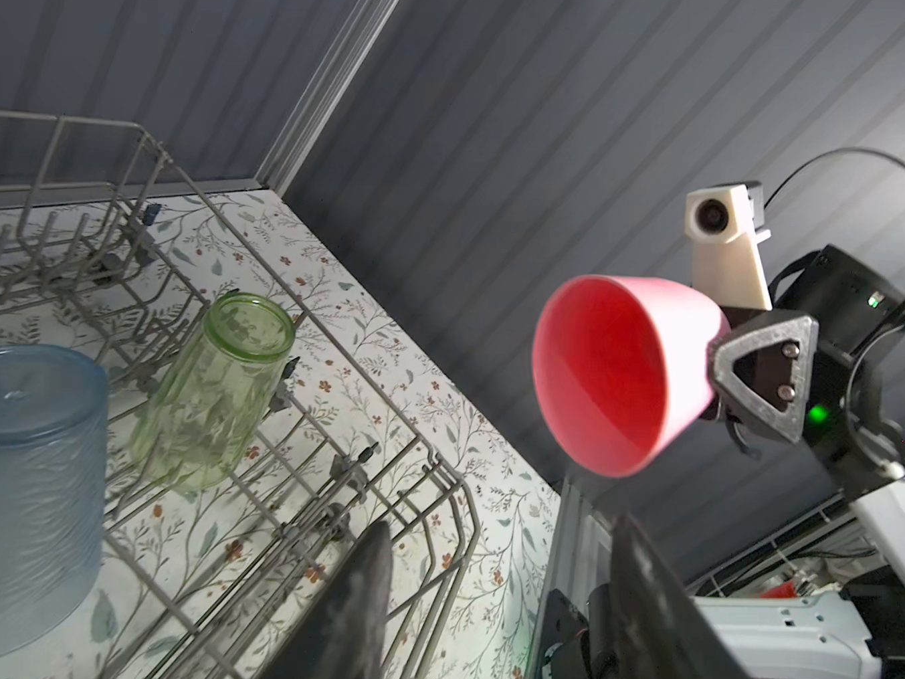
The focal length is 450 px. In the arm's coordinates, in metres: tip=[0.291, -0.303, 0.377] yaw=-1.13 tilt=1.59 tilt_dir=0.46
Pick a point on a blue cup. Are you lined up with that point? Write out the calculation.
Blue cup: at (3, 462)
Spot straight below the gripper: below the image
Gap right in the image ≈ -0.130 m
Gap up in the image ≈ 0.082 m
Image right, in the arm's axes = (cos(yaw), sin(yaw)) = (cos(-1.13), sin(-1.13)) = (0.427, -0.904)
Image up, in the arm's axes = (-sin(yaw), cos(yaw)) = (0.904, 0.427)
Move = gap right × image right + gap up × image up = -0.130 × (0.427, -0.904) + 0.082 × (0.904, 0.427) = (0.019, 0.153) m
Goal = tip + move = (0.291, -0.303) + (0.019, 0.153) = (0.310, -0.150) m
Distance to move = √(0.019² + 0.153²) = 0.154 m
Lined up (within 0.02 m)? 0.154 ≥ 0.02, so no
